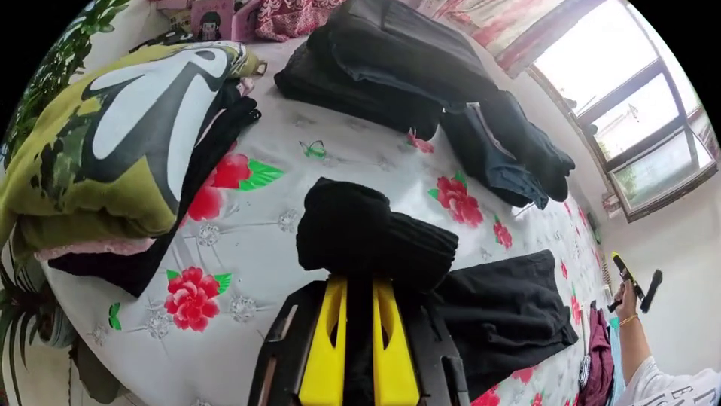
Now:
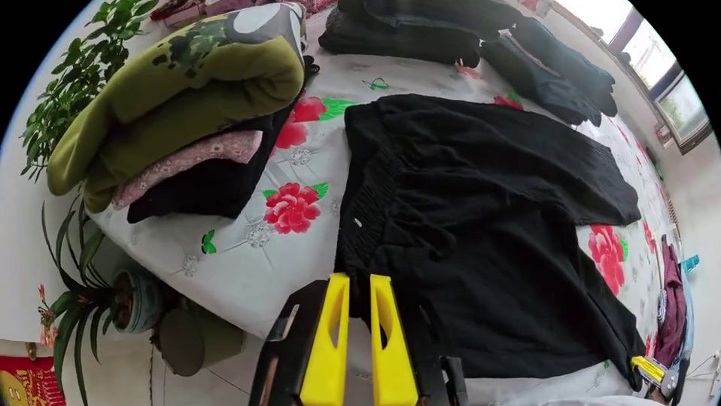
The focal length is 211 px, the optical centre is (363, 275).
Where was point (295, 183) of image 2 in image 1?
[198, 268]
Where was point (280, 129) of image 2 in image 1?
[195, 194]
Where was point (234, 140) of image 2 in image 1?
[124, 243]
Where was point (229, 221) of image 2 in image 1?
[133, 299]
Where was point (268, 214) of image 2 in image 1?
[168, 301]
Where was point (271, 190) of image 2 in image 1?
[174, 271]
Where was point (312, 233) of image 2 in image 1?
[209, 334]
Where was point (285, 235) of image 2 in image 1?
[183, 331]
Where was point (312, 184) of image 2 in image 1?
[215, 274]
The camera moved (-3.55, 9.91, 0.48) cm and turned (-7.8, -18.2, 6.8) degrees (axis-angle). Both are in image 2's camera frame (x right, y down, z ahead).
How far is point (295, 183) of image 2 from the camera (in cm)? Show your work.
In image 1: (198, 268)
Lens distortion: too large to triangulate
Depth ≈ 25.3 cm
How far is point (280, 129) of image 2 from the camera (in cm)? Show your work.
In image 1: (195, 194)
Lens distortion: too large to triangulate
Depth ≈ 25.8 cm
